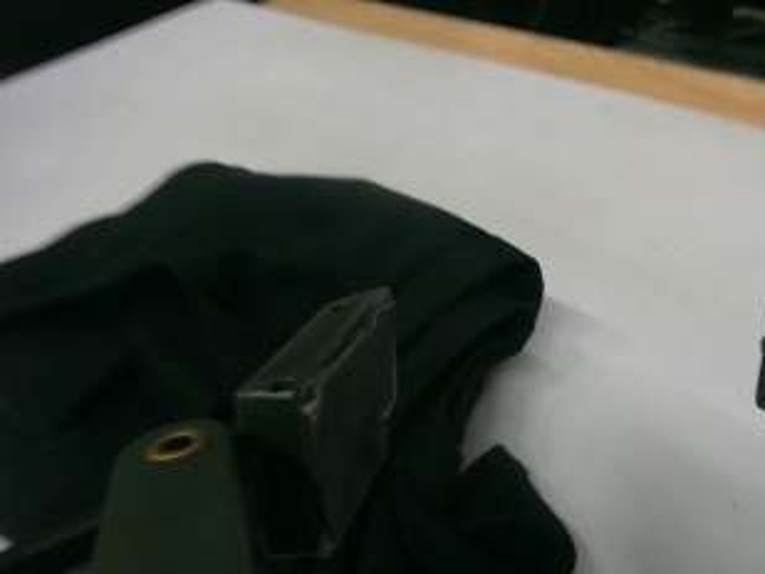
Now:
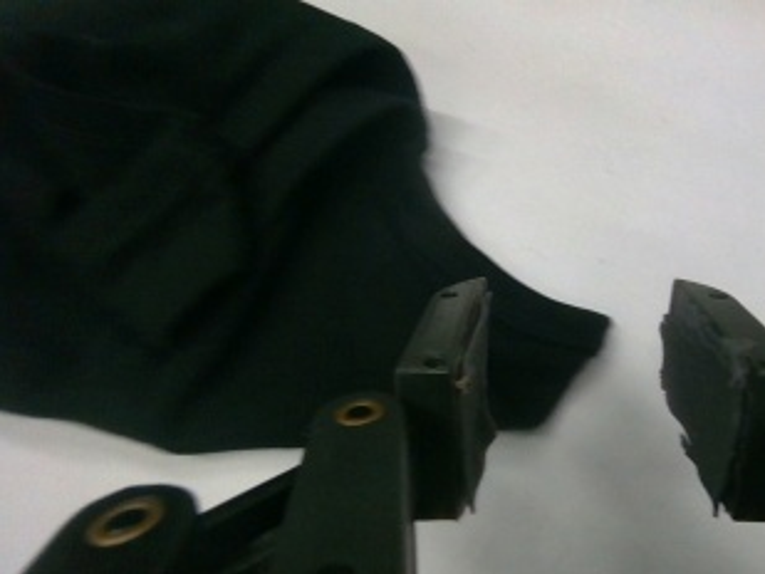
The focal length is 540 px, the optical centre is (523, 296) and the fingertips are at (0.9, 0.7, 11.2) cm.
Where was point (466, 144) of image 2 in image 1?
[585, 342]
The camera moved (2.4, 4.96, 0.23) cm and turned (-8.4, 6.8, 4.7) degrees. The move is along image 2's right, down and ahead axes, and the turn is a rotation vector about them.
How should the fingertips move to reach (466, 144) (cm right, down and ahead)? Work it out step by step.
Match in image 1: (585, 342)
Lens distortion: small
With the camera's turn undone = (585, 342) rotated by (8.4, -6.8, -4.7) degrees = (521, 260)
Disparity in y = 260 - 144 = 116 px
Pixels from centre = 260 - 296 = -36 px
Depth = (focal length * move down - pixels from centre * move ahead) / disparity = (540 * 4.96 - (-36) * 0.23) / 116 = (2678.4 - (-8.28)) / 116 = 2686.68 / 116 = 23.2 cm
Right of the camera = (x - centre x) * depth / focal length = (466 - 523) * 23.2 / 540 = -2.4 cm
Down from the camera = (y - centre y) * depth / focal length = (144 - 296) * 23.2 / 540 = -6.5 cm
Offset = (right, down, depth) - fingertips = (-2.4, -6.5, 23.2) - (0.9, 0.7, 11.2) = (-3.3, -7.2, 12.0) cm
Between the fingers? no
